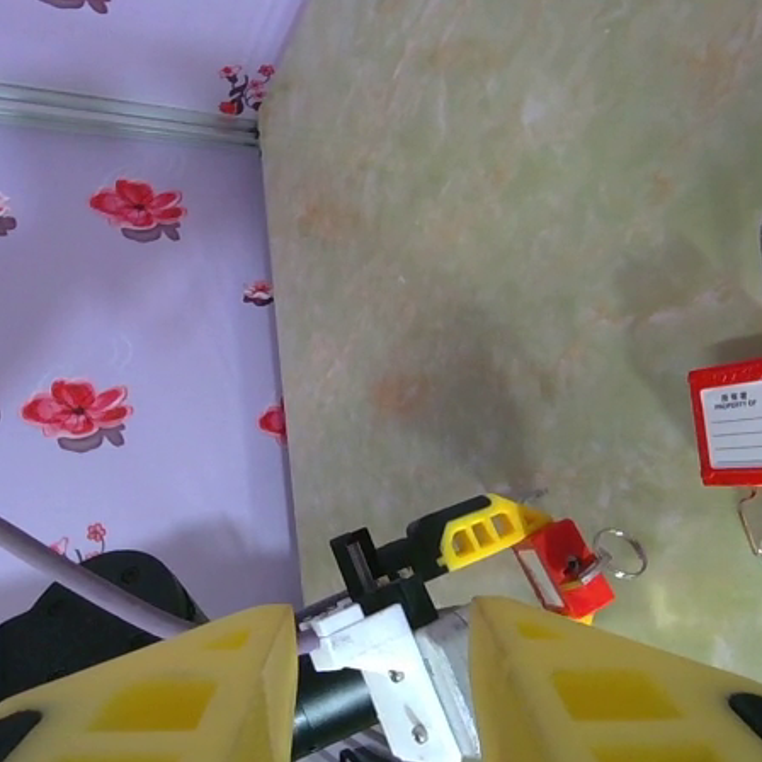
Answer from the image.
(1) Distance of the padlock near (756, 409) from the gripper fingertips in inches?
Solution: 7.7 inches.
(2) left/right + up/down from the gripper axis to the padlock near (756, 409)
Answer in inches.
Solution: 5.3 inches to the right and 1.5 inches down.
